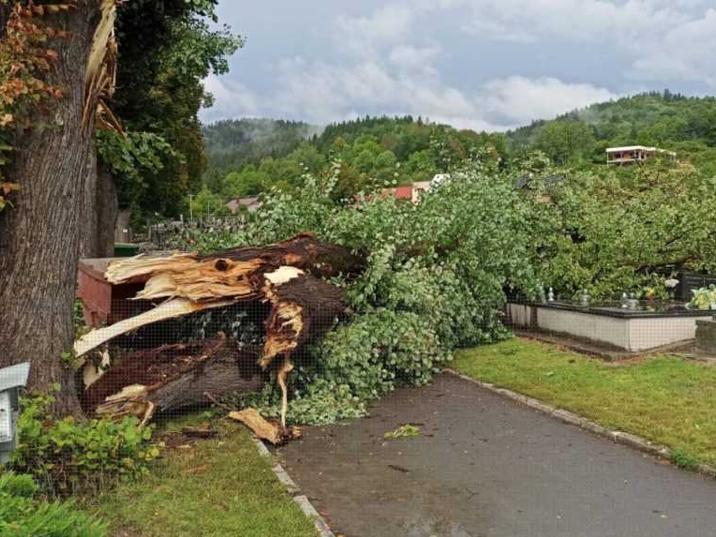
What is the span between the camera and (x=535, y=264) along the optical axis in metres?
14.2

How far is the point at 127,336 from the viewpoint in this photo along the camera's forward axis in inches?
326

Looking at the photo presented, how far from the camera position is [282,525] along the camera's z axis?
4613 mm

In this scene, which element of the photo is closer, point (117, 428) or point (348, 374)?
point (117, 428)

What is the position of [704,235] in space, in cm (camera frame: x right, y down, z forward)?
(605, -57, 1293)

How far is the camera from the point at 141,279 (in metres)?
8.07

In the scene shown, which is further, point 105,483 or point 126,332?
point 126,332

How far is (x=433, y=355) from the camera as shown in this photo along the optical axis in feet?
33.7

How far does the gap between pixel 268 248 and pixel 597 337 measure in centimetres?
562

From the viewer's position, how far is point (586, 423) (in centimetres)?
724

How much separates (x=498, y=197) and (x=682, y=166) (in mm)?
21089

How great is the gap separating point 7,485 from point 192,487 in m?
1.38

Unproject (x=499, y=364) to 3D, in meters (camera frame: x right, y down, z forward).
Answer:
(2.02, 1.36, 10.65)

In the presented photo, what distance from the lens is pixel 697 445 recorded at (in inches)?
240

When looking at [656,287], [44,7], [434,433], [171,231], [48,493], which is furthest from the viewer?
[171,231]

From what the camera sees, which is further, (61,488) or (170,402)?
(170,402)

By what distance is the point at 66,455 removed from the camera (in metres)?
5.15

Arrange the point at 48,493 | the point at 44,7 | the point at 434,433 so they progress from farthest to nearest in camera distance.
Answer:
the point at 434,433, the point at 44,7, the point at 48,493

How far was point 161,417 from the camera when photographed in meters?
7.54

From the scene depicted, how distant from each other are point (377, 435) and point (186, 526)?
9.59 ft

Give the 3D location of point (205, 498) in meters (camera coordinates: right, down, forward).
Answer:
(-1.02, 1.55, 5.12)

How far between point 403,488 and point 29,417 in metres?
2.66

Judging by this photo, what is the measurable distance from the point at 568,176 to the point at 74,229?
12963mm
